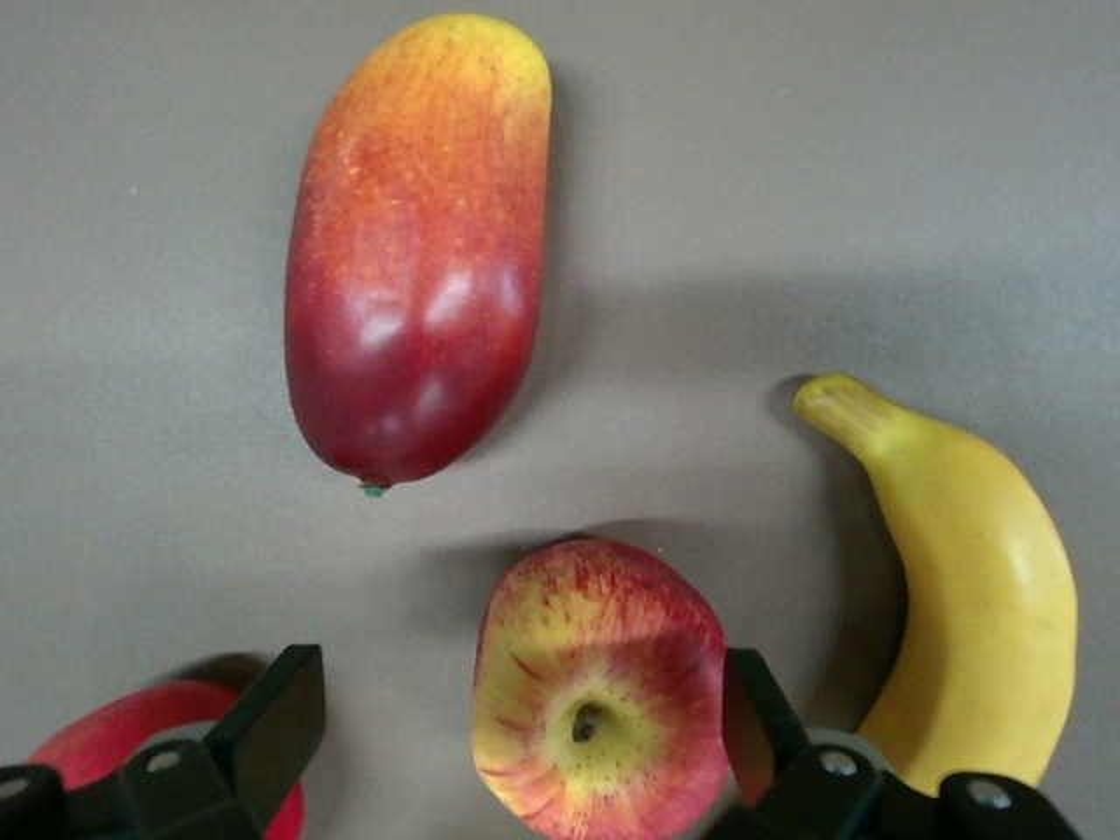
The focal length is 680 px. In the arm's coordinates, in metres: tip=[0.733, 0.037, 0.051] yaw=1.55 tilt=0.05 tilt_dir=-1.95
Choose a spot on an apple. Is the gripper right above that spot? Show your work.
Apple: pixel (601, 685)
Going straight down, the gripper lands at: (523, 683)
Gap right in the image ~ 0.019 m
Gap up in the image ~ 0.003 m
Image right, in the arm's axes = (cos(yaw), sin(yaw)) = (cos(1.55), sin(1.55)) = (0.021, 1.000)
Image up, in the arm's axes = (-sin(yaw), cos(yaw)) = (-1.000, 0.021)
Move = gap right * image right + gap up * image up = 0.019 * (0.021, 1.000) + 0.003 * (-1.000, 0.021) = (-0.003, 0.019) m
New position = tip + move = (0.733, 0.037) + (-0.003, 0.019) = (0.730, 0.056) m
Length of the move = sqrt((-0.003)**2 + 0.019**2) = 0.019 m
Lined up (within 0.02 m)? 0.019 < 0.02, so yes
